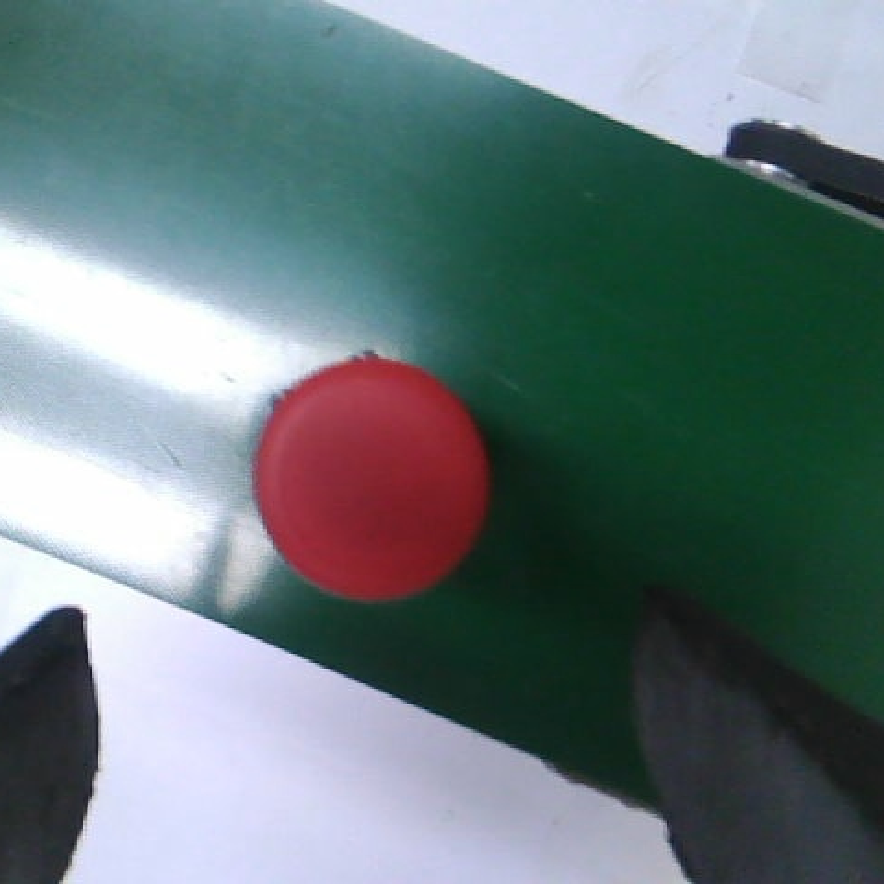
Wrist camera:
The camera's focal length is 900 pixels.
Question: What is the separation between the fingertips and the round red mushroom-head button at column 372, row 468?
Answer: around 5.9 cm

